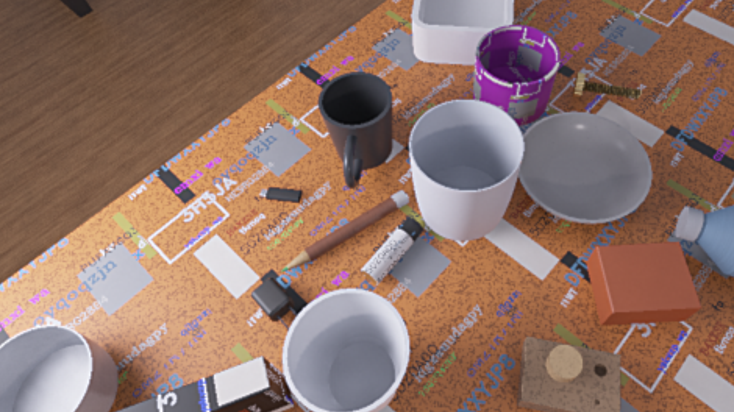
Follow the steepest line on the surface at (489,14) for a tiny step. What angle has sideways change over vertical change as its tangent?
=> 90°
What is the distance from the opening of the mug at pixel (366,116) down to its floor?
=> 2.9 in
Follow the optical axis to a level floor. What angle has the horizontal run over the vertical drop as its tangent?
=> 30°
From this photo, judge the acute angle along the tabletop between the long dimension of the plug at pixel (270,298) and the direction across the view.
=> 48°
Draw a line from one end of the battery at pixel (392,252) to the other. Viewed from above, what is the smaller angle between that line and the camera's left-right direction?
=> 49°
